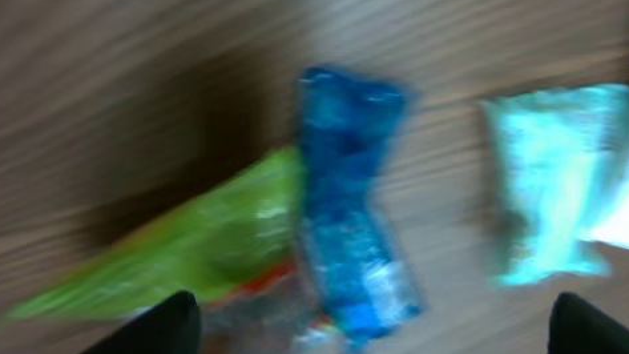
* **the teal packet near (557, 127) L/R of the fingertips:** Right.
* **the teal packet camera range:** 24 cm.
